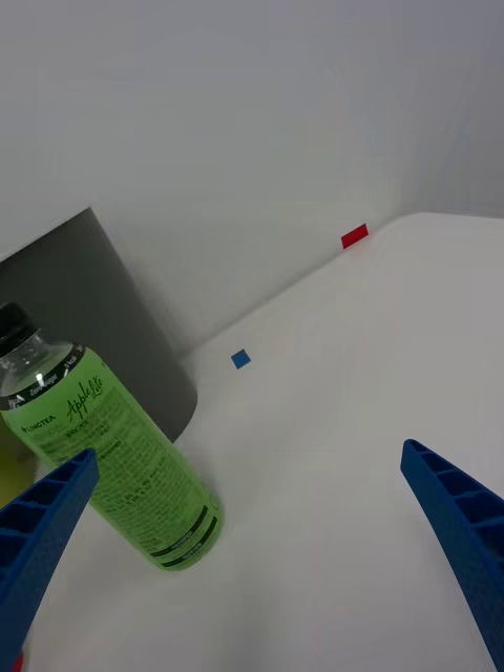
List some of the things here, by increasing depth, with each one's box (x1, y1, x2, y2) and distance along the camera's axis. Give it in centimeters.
green bottle: [0, 303, 223, 570]; 22.0 cm
gray bin: [0, 209, 196, 441]; 33.2 cm
blue square: [231, 350, 251, 370]; 49.5 cm
red object: [341, 224, 369, 249]; 60.2 cm

